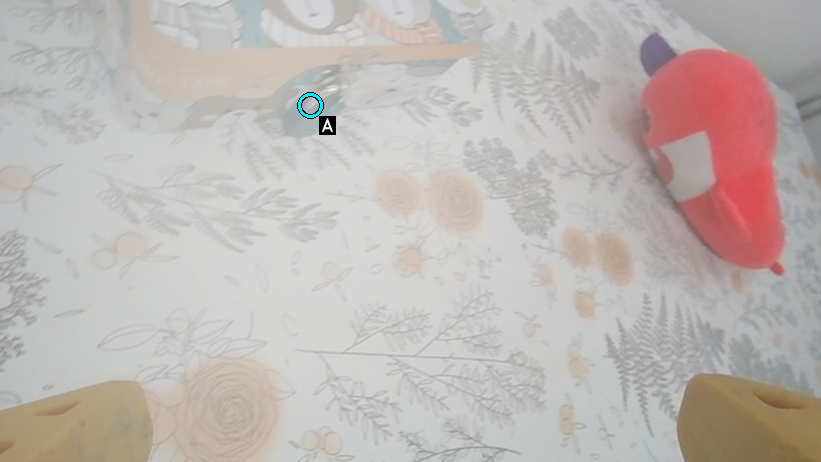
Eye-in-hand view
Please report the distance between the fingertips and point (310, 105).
About 0.193m.
